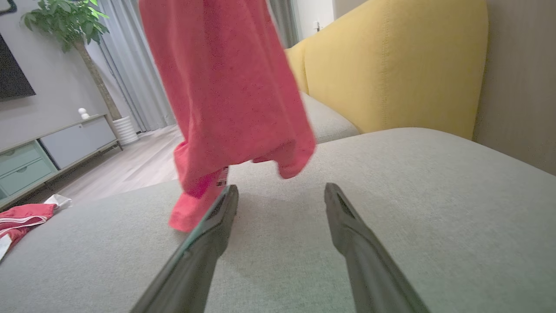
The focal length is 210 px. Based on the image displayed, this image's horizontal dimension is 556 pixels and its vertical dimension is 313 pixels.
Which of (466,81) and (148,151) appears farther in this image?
(148,151)

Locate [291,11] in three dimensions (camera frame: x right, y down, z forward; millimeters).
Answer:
(200, -2408, 3125)

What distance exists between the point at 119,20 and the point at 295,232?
4.306 metres

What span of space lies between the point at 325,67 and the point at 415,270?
0.997m

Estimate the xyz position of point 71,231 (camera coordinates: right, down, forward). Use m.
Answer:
(-0.374, 0.104, 0.372)

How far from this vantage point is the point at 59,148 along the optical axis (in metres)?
1.924

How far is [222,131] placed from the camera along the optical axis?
18.5cm

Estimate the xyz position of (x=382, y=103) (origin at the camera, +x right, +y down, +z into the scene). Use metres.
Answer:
(0.291, -0.196, 0.594)

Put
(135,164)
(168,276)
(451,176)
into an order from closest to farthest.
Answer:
(168,276) → (451,176) → (135,164)

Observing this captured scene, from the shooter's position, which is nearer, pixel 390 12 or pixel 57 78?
pixel 390 12

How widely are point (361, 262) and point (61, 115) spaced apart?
347.1 cm

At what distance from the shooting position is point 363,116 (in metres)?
0.683

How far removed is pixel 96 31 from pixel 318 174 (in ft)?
11.573

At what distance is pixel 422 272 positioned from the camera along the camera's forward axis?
0.599ft

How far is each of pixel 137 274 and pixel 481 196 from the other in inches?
16.16

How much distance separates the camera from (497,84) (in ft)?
1.746

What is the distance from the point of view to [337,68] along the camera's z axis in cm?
82.8

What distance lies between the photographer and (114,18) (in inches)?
118.00

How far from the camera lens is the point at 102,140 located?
2462mm

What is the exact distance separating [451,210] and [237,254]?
244mm

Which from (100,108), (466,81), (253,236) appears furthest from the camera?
(100,108)

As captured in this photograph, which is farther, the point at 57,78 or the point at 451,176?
the point at 57,78

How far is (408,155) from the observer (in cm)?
35.6
